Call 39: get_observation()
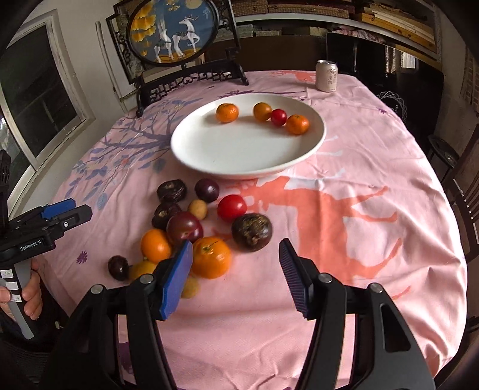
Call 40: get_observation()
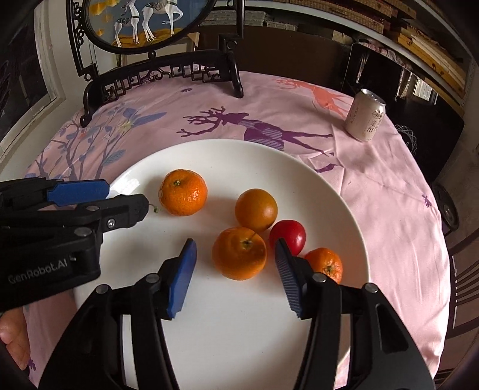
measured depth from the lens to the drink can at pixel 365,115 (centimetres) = 24
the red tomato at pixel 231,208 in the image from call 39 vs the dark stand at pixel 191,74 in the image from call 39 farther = dark stand
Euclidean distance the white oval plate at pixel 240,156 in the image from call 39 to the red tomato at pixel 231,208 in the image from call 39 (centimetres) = 11
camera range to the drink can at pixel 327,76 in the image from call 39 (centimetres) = 38
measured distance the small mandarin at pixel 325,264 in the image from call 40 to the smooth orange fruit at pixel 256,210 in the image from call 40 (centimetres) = 7
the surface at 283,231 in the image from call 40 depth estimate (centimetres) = 14
